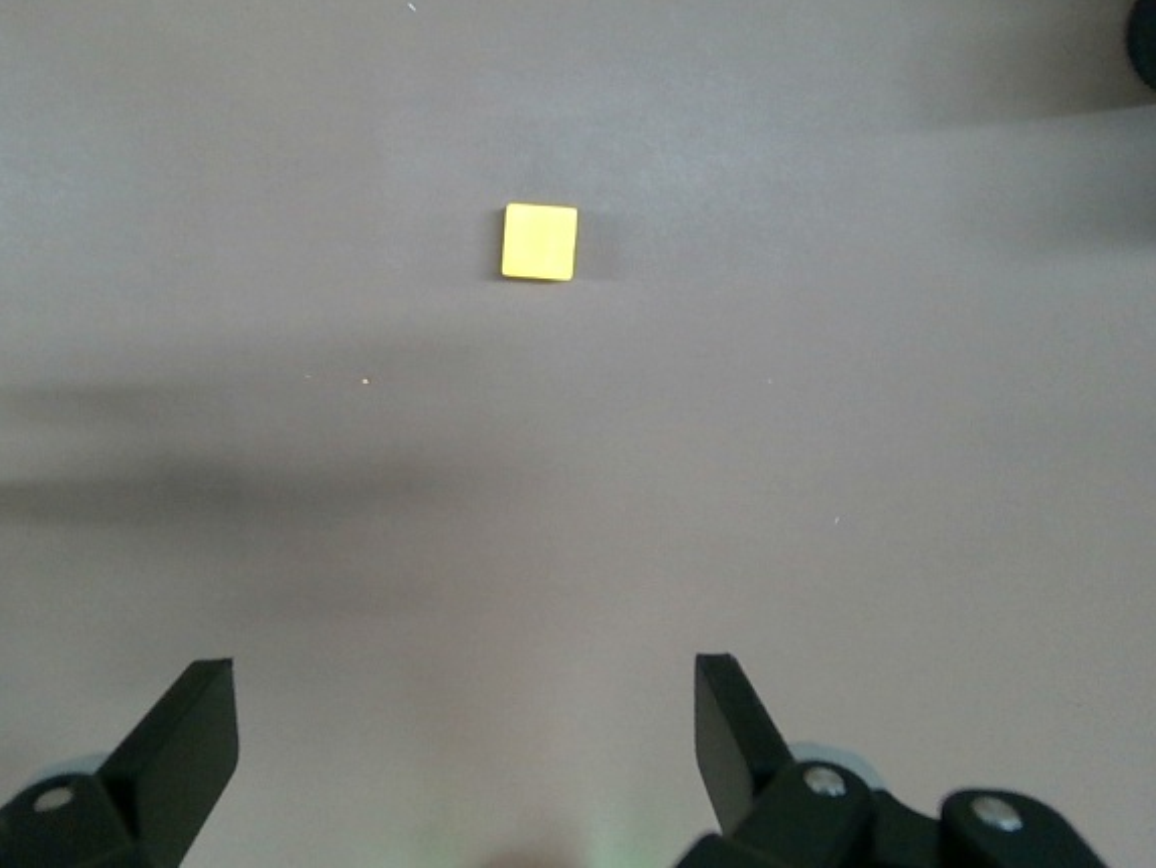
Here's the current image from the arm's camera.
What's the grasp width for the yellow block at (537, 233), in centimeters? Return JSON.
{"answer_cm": 4.8}
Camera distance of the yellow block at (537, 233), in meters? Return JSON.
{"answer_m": 0.546}
